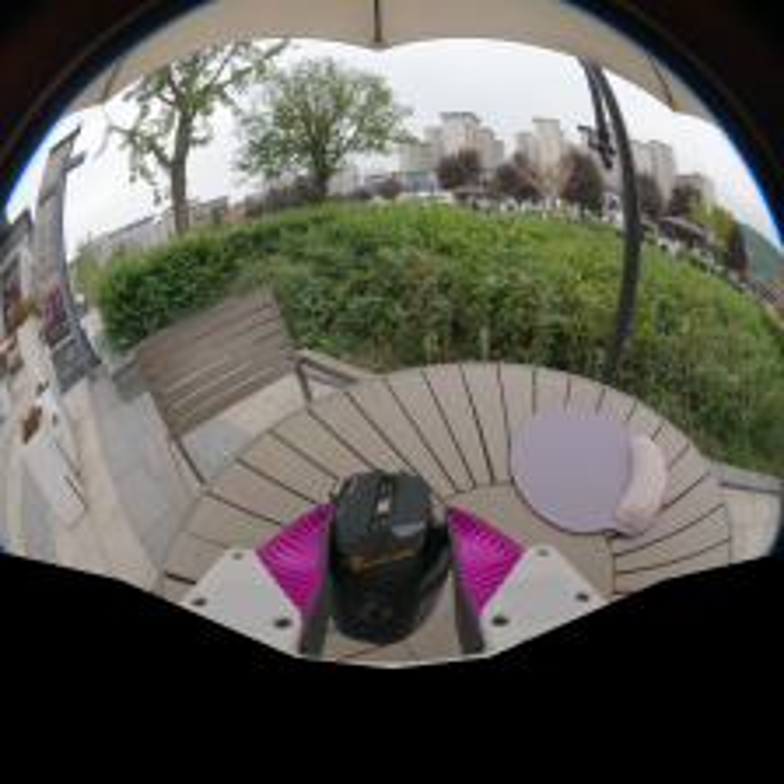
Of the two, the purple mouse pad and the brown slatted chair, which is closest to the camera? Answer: the purple mouse pad
